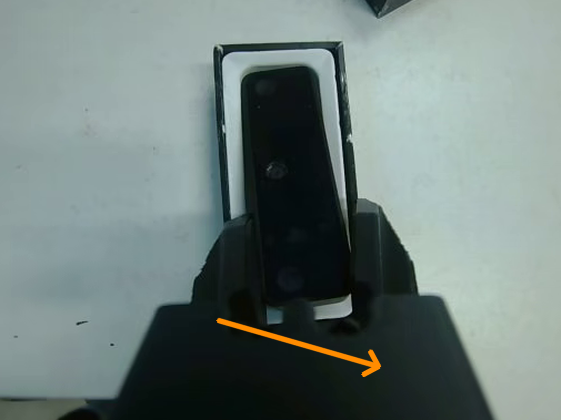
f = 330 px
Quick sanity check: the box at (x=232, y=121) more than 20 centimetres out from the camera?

nope

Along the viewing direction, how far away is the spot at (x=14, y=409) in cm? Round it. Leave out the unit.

13

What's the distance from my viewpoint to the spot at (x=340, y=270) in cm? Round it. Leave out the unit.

10

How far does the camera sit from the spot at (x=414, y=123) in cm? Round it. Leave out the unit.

15

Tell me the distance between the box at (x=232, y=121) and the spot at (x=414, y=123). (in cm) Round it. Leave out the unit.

8

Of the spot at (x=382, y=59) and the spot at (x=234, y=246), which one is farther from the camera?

spot at (x=382, y=59)

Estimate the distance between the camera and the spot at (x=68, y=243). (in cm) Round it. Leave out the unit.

14

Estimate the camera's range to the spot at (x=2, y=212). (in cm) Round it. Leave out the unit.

14

